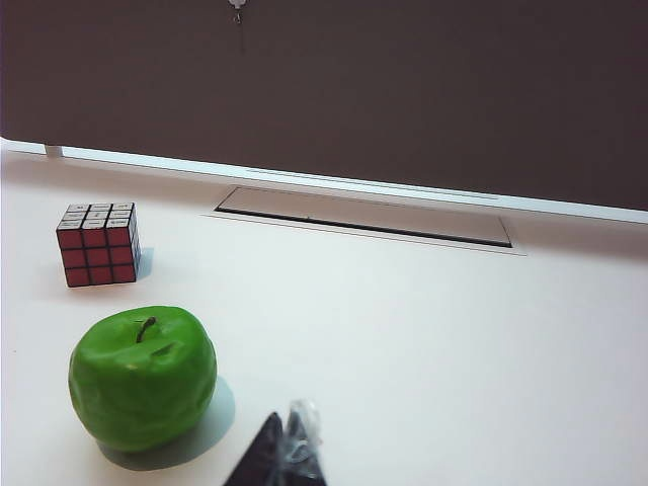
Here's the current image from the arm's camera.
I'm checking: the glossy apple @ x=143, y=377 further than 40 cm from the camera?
no
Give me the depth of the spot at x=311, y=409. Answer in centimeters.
about 30.9 cm
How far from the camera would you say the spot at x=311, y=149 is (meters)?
about 0.659 m
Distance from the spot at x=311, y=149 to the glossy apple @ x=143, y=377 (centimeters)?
about 47.2 cm
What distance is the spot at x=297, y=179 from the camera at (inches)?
about 27.7 in
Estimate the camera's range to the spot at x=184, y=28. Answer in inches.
about 23.9 in
